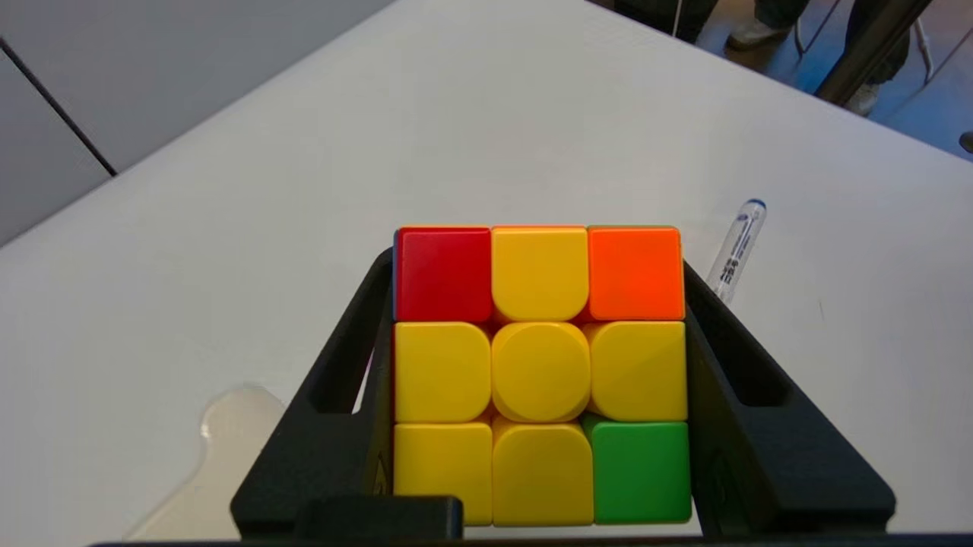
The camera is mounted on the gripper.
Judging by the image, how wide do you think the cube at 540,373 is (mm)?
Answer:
The estimated width of the cube at 540,373 is 19 mm.
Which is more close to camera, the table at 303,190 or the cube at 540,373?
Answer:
Between the table at 303,190 and the cube at 540,373, the one closer to the camera is the cube.
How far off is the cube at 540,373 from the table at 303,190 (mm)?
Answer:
As the crow flies, the table at 303,190 to the cube at 540,373 is 276 mm.
